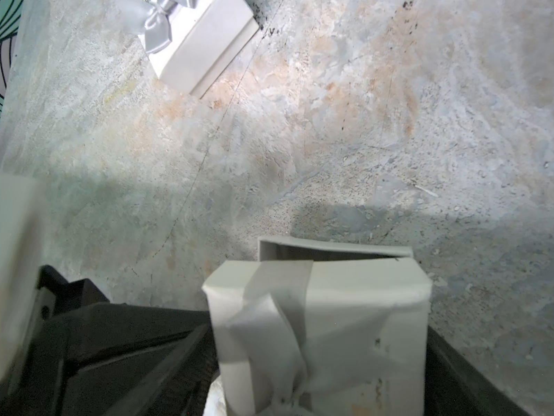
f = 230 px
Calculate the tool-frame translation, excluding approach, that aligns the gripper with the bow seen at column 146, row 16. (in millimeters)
115 to the left and 126 up

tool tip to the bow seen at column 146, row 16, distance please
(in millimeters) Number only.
221

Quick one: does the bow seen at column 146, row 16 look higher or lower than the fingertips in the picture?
higher

